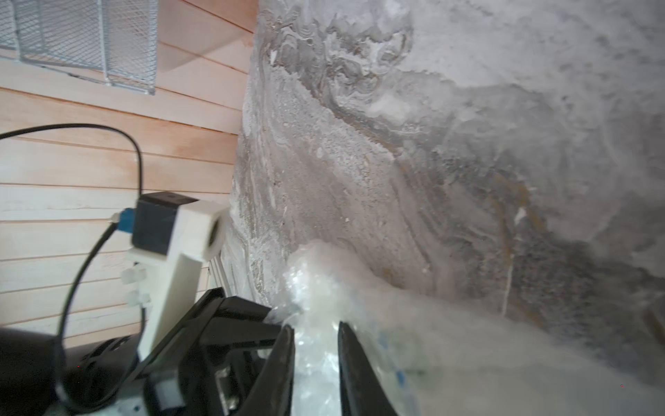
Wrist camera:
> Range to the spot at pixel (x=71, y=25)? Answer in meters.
Approx. 0.293 m
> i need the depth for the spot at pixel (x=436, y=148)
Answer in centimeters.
Approx. 13.5 cm
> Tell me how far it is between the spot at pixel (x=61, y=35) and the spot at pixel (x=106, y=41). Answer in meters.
Approx. 0.045 m
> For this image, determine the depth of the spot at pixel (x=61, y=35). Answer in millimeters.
Approx. 292 mm
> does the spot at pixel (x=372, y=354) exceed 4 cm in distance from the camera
Yes
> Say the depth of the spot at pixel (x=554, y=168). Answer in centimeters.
Approx. 9.5 cm
